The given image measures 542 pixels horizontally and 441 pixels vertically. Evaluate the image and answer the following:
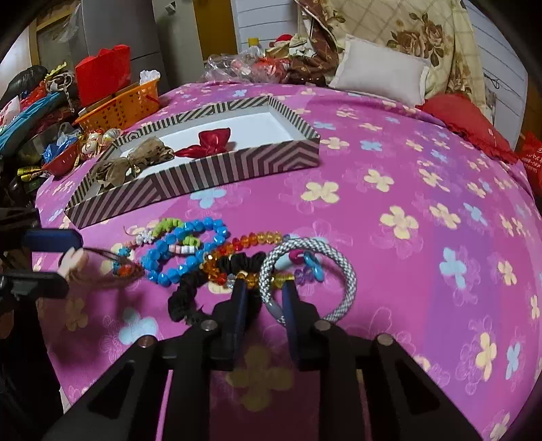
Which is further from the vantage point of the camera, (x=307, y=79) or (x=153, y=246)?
(x=307, y=79)

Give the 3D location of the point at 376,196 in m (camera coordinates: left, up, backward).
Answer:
(-0.118, 0.037, -0.188)

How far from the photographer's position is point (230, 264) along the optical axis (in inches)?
5.55

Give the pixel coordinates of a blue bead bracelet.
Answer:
(186, 251)

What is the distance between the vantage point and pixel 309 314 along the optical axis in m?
0.087

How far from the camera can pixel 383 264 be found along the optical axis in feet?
0.455

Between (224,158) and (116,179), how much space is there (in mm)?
163

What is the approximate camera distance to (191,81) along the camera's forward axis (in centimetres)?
132.0

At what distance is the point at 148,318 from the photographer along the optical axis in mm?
127

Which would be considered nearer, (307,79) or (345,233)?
(345,233)

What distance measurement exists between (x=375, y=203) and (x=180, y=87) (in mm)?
950

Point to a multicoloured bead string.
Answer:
[159,231]

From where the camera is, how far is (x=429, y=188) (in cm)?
19.1

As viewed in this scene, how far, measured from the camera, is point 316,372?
97 millimetres

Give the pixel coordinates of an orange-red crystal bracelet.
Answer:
(244, 243)

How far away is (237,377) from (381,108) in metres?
0.573

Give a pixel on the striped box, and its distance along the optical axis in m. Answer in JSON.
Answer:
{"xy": [210, 170], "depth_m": 0.199}

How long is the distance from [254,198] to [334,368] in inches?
6.58

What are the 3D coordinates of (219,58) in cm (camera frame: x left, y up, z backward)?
(20.8, 85.2, -73.8)

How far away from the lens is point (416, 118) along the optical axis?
373mm

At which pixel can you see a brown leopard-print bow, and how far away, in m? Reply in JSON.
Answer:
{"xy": [136, 159], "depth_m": 0.252}

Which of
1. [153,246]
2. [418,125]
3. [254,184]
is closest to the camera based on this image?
[153,246]

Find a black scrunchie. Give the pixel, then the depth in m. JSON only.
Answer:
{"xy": [190, 292], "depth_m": 0.134}
